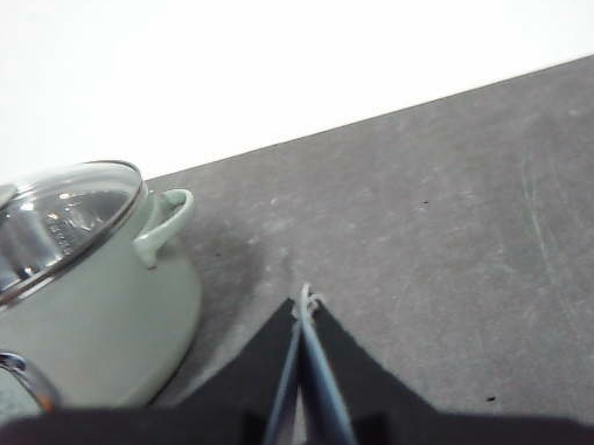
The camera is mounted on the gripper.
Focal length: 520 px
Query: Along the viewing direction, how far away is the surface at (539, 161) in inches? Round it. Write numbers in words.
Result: Twenty inches
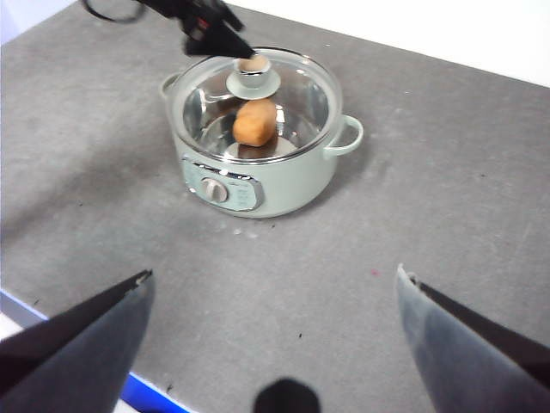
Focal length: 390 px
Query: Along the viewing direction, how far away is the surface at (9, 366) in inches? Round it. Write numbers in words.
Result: Three inches
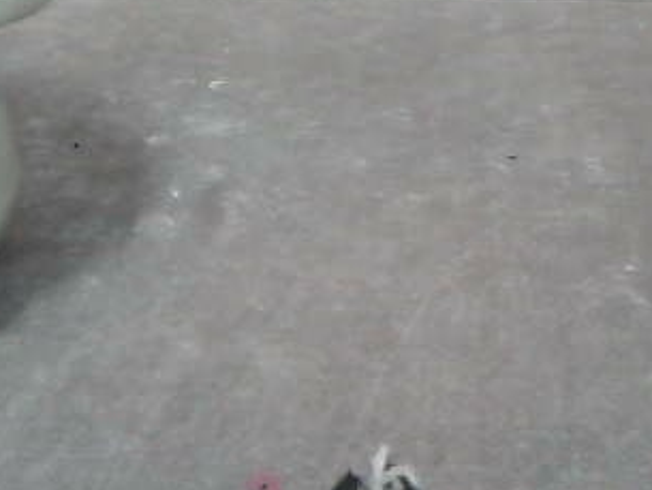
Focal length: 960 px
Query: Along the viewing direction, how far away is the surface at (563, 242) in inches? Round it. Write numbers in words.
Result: Sixteen inches
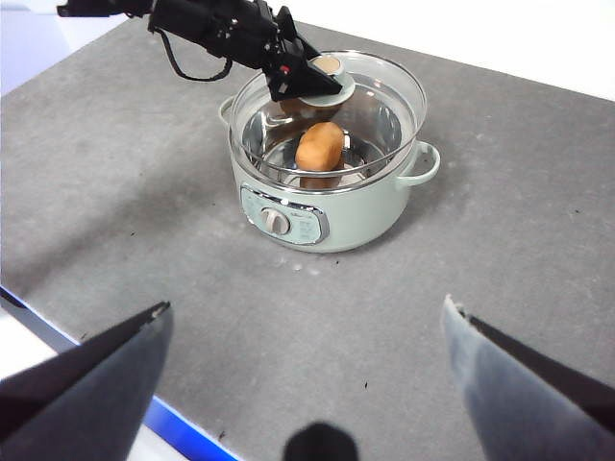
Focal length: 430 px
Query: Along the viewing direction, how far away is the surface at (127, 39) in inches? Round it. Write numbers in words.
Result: Thirty-seven inches
